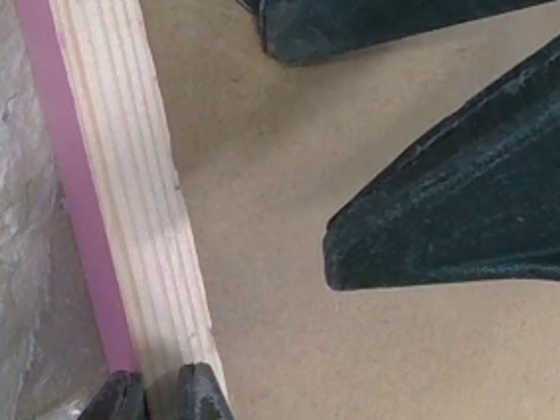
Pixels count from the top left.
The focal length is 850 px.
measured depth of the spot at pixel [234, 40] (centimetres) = 16.0
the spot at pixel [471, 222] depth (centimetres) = 11.4
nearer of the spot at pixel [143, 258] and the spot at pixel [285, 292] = spot at pixel [143, 258]
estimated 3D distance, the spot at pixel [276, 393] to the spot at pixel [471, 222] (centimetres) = 7.3
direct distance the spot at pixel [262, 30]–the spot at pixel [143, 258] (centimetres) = 5.0
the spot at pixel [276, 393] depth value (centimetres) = 17.3
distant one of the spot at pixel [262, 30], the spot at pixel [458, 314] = spot at pixel [458, 314]
